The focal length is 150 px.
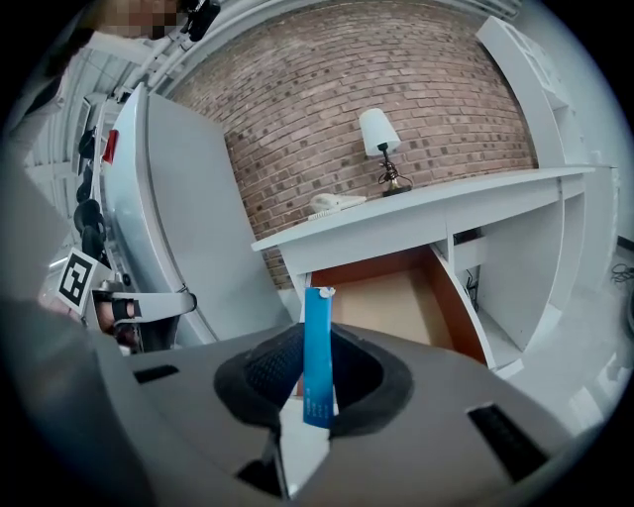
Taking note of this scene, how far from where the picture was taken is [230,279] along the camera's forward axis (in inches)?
22.43

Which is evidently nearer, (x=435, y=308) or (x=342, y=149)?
(x=435, y=308)

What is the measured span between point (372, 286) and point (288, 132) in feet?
2.77

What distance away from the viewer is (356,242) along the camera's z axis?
24.7 centimetres

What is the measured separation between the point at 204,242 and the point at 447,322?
0.74 m

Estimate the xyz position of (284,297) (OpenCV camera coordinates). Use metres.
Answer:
(-0.202, 0.299, 0.931)

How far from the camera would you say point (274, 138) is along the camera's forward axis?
2.270ft

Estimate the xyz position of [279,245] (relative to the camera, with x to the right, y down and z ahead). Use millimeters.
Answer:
(-70, -12, 282)

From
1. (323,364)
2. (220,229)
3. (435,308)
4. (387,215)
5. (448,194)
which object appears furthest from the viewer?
(220,229)

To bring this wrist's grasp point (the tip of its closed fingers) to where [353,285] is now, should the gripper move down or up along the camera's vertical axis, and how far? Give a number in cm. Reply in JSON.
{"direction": "down", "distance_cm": 4.0}

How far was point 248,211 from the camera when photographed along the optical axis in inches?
33.46

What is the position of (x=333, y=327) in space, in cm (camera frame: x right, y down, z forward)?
(1.2, 5.3, 9.8)

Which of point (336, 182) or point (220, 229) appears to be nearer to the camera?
point (220, 229)

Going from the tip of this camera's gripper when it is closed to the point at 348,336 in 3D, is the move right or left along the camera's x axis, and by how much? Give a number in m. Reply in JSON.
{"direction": "right", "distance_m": 0.028}

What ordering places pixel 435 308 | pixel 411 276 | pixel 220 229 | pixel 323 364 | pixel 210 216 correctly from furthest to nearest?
pixel 220 229 → pixel 210 216 → pixel 411 276 → pixel 435 308 → pixel 323 364

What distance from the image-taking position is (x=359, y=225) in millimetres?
236

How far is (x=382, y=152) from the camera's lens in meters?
0.54

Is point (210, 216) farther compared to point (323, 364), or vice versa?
point (210, 216)

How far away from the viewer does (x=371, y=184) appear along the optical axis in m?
0.68

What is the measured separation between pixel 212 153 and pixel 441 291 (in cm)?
101.0

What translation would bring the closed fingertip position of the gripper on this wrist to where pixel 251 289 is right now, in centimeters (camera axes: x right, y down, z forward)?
(-30.8, 13.4, 57.4)

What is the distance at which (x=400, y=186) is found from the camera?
0.55 meters

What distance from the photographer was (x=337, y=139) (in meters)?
0.65

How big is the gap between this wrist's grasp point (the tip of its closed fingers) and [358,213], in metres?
0.14

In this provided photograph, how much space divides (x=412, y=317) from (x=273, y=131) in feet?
3.29

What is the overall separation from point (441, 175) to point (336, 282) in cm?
78.6

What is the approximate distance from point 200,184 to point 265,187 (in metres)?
0.36
